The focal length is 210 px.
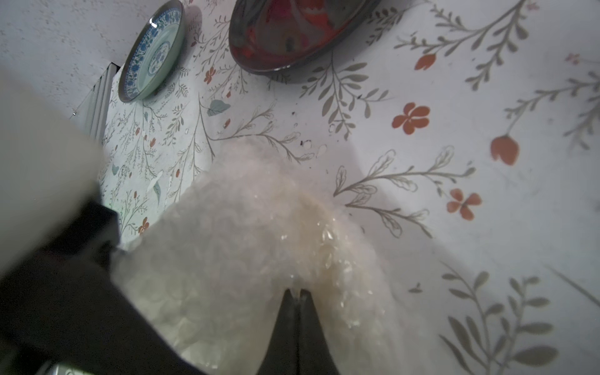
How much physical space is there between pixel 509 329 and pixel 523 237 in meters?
0.031

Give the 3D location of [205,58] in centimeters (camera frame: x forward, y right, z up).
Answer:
(24.3, -10.7, 13.5)

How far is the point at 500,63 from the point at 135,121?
15.13 inches

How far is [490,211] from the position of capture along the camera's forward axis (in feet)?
0.279

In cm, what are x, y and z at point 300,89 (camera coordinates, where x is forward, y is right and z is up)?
(15.5, 0.2, 6.5)

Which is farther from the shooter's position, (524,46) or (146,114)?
(146,114)

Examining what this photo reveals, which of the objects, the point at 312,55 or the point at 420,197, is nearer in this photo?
the point at 420,197

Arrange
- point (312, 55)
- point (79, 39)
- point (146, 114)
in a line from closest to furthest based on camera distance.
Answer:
point (312, 55), point (146, 114), point (79, 39)

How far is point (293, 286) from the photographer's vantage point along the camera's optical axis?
0.363 ft

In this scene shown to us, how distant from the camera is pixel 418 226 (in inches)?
3.78

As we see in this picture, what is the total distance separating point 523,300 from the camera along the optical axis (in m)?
0.074

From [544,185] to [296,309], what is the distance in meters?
0.104

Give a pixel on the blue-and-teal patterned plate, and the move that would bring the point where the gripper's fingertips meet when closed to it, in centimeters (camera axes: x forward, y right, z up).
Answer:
[153, 52], offset (22.9, -22.4, 24.0)

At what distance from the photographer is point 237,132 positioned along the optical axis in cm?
17.9

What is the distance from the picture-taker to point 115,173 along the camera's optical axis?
0.943ft

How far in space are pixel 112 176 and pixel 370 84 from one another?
1.142ft

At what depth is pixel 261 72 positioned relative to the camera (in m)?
0.154

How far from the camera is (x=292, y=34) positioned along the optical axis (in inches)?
6.66
